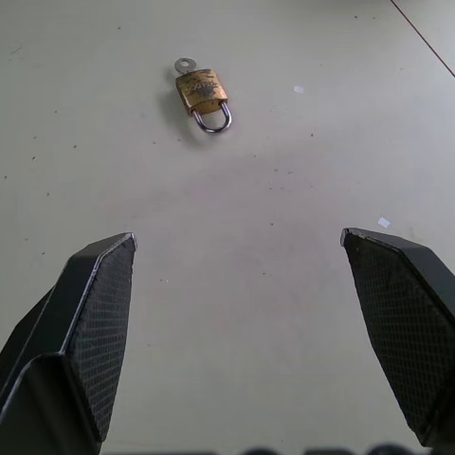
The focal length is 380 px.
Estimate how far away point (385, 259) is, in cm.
8.0
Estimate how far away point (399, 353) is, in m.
0.07
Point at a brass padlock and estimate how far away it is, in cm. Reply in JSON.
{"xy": [203, 94], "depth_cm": 21.5}
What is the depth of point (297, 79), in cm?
23.2
